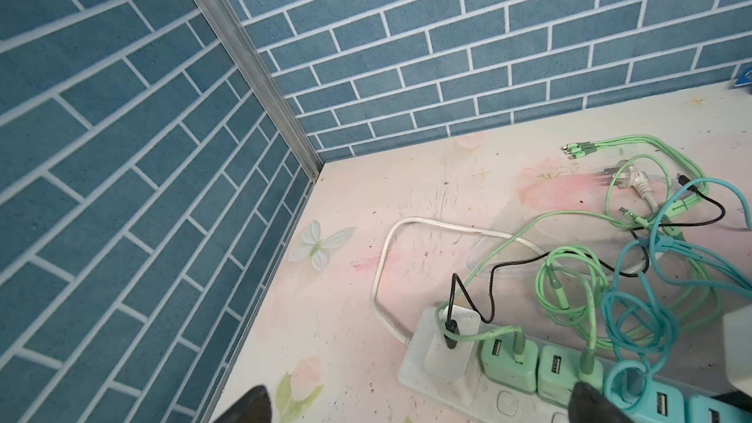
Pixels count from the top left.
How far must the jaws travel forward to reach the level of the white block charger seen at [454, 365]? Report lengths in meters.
The white block charger seen at [454, 365] is 0.091 m ahead.
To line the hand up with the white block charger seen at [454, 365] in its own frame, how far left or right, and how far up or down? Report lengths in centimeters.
The alignment correction needed for the white block charger seen at [454, 365] in the gripper frame is 2.9 cm right and 9.7 cm down.
